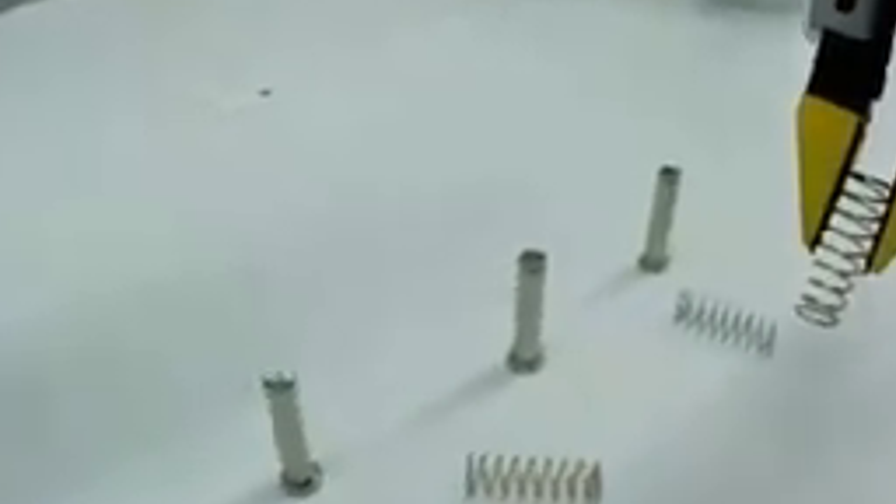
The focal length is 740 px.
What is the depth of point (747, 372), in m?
0.34
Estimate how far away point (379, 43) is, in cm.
67.6
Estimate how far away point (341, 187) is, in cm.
45.1
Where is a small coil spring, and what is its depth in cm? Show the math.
Location: (495, 474)
Edges: (463, 475), (599, 483)
Span in the image = √((599 − 463)² + (483 − 475)²) = 136 px
True span ≈ 5.3 cm
Distance = focal length × true span / span in the image = 740 × 5.3 / 136 = 28.8 cm
